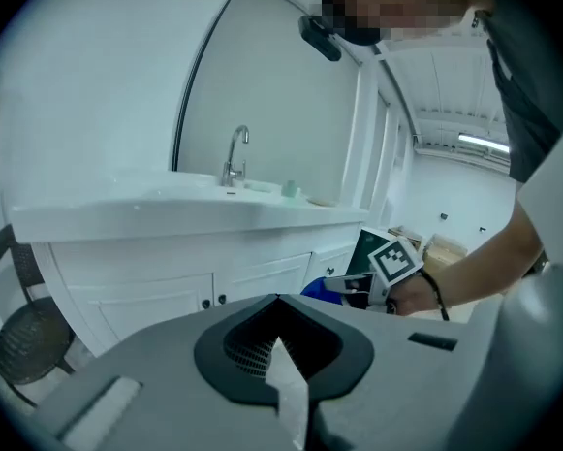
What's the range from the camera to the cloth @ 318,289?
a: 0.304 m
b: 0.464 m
a

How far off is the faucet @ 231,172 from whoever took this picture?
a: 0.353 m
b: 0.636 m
b

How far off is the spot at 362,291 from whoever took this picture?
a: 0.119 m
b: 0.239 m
b

